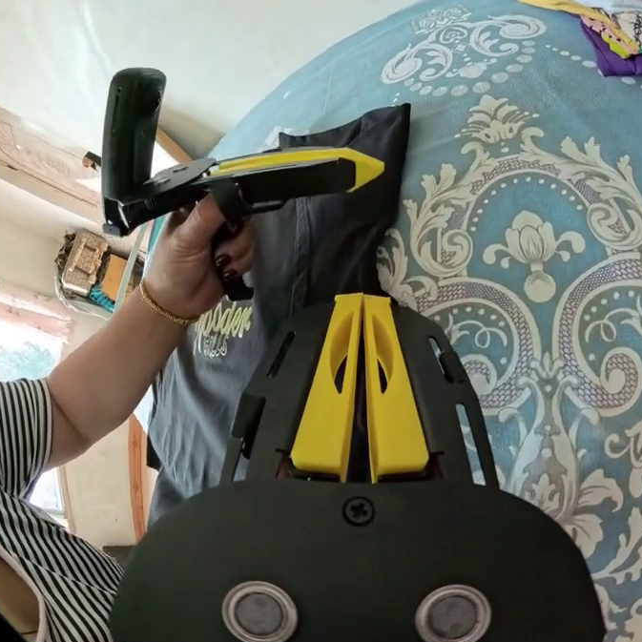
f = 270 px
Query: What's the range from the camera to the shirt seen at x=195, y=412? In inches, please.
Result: 14.8 in
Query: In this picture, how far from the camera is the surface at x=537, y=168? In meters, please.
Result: 0.125 m
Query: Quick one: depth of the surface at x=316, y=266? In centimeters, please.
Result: 24.6 cm
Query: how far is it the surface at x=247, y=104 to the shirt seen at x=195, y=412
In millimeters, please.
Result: 879 mm
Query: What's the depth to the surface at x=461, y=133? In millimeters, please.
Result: 175 mm
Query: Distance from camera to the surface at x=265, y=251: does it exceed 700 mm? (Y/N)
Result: N
